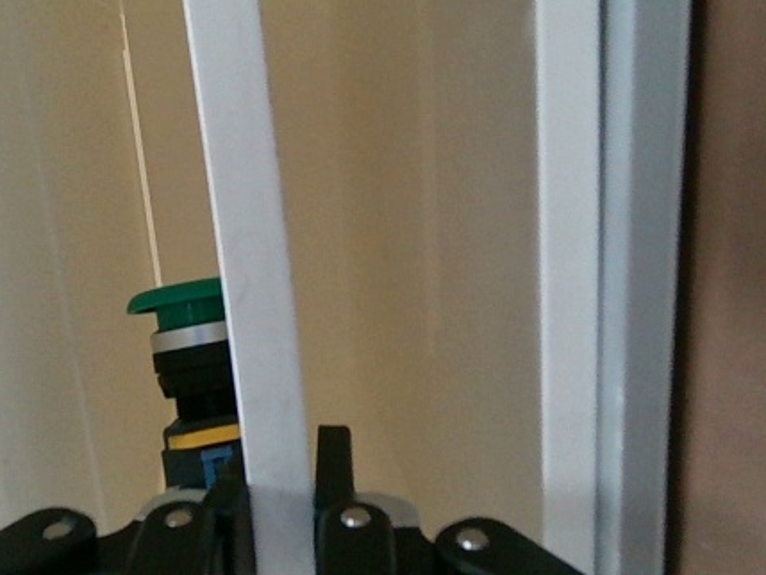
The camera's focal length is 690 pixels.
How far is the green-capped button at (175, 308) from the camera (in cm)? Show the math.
Physical span ≈ 1.2 cm
Edges: (171, 284), (179, 328)
Span in the image = √((179 − 171)² + (328 − 284)²) = 45 px
Distance from the camera = focal length × physical span ÷ span in the image = 690 × 1.2 ÷ 45 = 18.4 cm
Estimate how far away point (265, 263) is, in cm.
12.0
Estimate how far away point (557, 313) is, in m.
0.145
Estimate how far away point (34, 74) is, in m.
0.207
